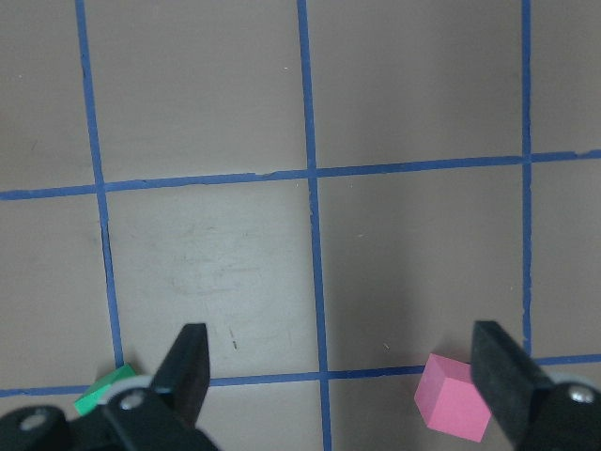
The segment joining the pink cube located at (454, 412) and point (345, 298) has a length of 16.3cm.
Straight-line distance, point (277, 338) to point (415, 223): 20.7cm.
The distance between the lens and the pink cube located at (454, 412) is 45.5cm.
